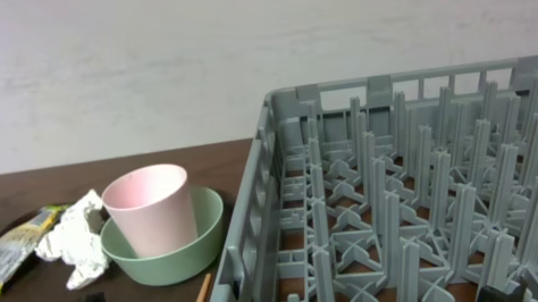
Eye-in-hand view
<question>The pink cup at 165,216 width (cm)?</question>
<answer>6 centimetres.</answer>
